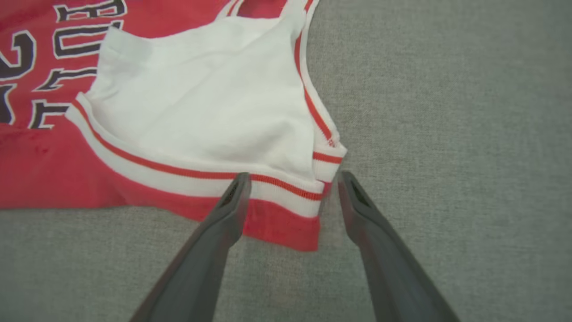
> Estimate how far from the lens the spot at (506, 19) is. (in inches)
Around 6.1in
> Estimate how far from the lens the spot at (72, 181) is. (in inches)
Around 5.3in
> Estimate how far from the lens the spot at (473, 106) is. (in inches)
Around 5.3in
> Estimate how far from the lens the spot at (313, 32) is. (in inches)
Around 6.1in
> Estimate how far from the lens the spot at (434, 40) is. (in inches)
Around 5.9in
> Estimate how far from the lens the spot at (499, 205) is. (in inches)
Around 4.7in
